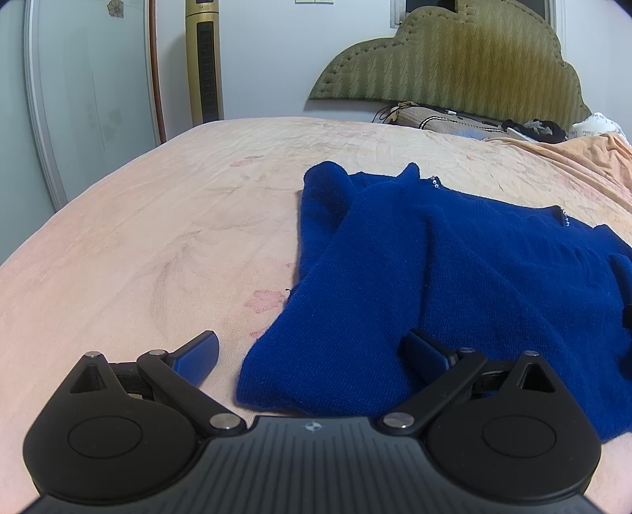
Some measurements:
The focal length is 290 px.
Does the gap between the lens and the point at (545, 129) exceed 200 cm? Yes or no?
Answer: No
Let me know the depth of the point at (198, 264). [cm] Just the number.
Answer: 19
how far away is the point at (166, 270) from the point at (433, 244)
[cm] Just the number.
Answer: 18
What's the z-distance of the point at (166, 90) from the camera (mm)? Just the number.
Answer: 1107
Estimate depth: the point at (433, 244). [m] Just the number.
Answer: 0.18
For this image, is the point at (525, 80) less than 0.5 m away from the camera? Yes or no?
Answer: No
